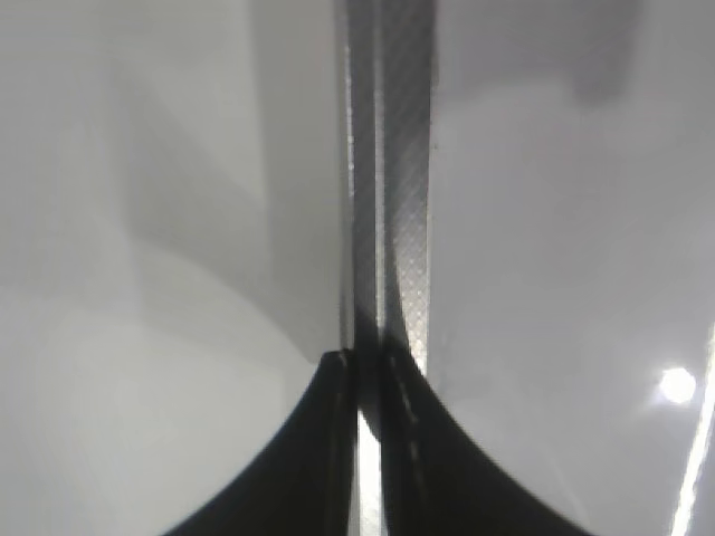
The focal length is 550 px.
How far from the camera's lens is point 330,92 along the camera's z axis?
4.97 inches

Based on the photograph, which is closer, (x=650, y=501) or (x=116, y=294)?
(x=116, y=294)

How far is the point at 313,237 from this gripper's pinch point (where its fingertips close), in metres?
0.045

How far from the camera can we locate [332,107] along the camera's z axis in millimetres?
128

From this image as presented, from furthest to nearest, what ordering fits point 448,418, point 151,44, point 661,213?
point 661,213 → point 151,44 → point 448,418

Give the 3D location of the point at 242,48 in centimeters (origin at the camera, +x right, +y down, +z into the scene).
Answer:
(-2.5, -4.3, 11.9)

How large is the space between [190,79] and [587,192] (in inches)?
4.04

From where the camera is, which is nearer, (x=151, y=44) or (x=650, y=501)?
(x=151, y=44)

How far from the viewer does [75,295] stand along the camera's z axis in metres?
0.136

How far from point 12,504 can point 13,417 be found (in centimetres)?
3.1

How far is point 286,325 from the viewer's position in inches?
5.81

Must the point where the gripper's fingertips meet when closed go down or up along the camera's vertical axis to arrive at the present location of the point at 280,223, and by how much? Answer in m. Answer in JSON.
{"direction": "up", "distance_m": 0.042}

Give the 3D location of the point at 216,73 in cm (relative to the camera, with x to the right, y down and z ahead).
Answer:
(-3.1, -3.9, 12.0)

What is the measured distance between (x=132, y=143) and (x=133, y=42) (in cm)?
2.1

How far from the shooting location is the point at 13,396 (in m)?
0.145

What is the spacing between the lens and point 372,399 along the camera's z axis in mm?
133

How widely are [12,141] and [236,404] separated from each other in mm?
86

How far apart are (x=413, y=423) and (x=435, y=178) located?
6.9cm

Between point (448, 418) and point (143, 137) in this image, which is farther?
point (143, 137)

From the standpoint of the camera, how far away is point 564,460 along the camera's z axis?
0.179 metres

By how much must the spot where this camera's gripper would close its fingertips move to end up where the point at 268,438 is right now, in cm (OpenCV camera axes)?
(-2.9, 2.0, 4.1)

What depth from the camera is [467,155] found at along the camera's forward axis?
13.7cm

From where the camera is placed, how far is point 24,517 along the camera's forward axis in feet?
0.527

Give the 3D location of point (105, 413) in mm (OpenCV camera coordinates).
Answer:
(-68, 45, 151)

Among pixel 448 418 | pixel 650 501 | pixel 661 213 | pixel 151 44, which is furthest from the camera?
pixel 650 501

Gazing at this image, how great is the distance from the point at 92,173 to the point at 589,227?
0.413 ft

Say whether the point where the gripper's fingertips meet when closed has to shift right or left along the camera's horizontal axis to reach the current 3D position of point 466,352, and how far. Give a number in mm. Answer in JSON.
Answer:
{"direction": "right", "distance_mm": 29}
